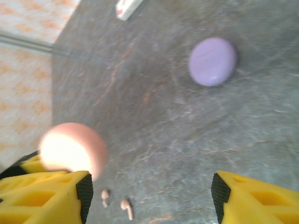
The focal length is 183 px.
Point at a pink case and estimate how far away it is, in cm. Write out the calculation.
Position in the image: (72, 150)
Endpoints: (40, 141), (107, 157)
Size in pixels = √((107 - 40)² + (157 - 141)²) = 69 px
True size ≈ 4.9 cm
Distance = focal length · true size / size in pixels = 183 · 4.9 / 69 = 13.0 cm
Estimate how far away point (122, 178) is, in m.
0.32
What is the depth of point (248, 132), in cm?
17.1
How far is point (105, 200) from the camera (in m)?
0.35
